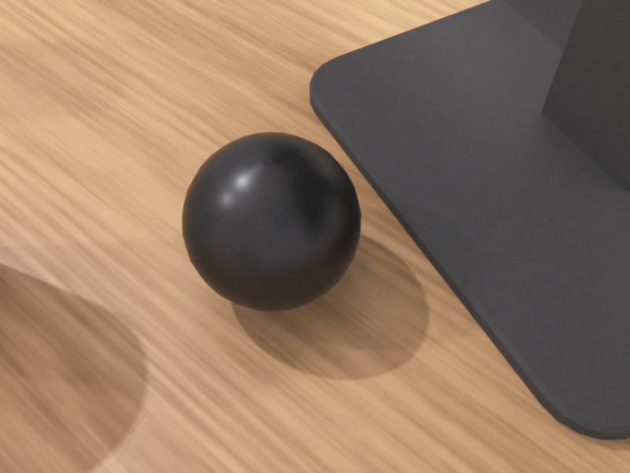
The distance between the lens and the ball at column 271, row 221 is 225 mm.
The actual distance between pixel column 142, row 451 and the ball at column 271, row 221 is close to 94 mm.
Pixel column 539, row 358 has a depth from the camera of 252 mm.
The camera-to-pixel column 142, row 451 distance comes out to 242 mm.
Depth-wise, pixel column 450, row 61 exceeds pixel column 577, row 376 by 99 mm.
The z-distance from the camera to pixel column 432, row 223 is 287 mm.
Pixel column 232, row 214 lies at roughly 227 mm from the camera.
